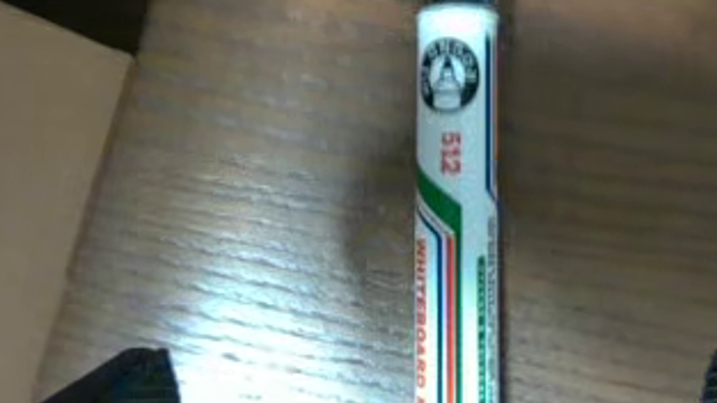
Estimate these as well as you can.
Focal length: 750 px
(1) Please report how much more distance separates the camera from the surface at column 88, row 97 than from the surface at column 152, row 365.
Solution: 0.045 m
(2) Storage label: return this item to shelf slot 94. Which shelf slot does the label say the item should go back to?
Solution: Slot 94
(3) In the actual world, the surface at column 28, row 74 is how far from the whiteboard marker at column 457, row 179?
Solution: 0.070 m
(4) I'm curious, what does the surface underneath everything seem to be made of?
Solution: Wood or wood-look material
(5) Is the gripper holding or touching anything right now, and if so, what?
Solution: Nothing, it looks empty
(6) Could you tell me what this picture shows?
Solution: A white whiteboard marker with green, red and blue stripes lies on a brown wood-grain surface, with dark gripper tips at the lower edges.
